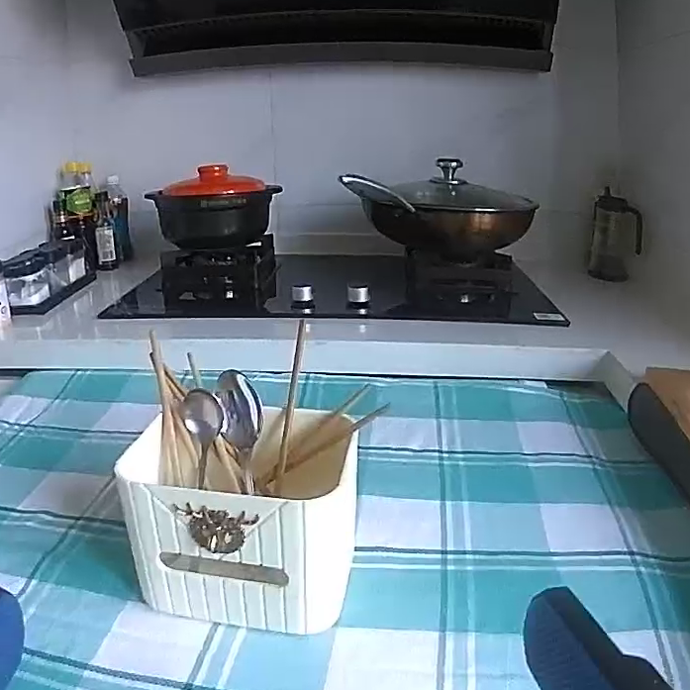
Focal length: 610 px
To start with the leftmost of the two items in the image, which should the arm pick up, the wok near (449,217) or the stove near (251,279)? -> the stove
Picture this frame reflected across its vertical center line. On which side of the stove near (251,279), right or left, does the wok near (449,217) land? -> left
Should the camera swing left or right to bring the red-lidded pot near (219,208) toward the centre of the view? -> left
